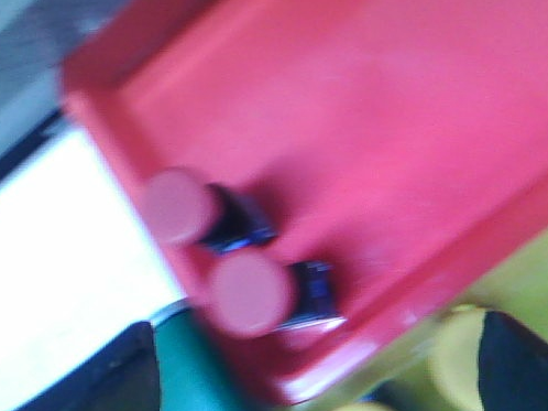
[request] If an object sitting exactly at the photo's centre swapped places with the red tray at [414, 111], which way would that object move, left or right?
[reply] Right
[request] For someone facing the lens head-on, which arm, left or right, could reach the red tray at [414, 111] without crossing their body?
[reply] Left
